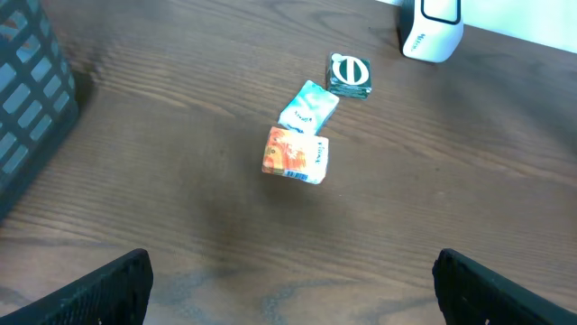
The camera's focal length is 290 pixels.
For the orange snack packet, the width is 5.4 centimeters.
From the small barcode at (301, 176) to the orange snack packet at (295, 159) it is 2.2 centimeters.
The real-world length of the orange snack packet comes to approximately 7.6 centimeters.
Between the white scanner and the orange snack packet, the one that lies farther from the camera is the white scanner.
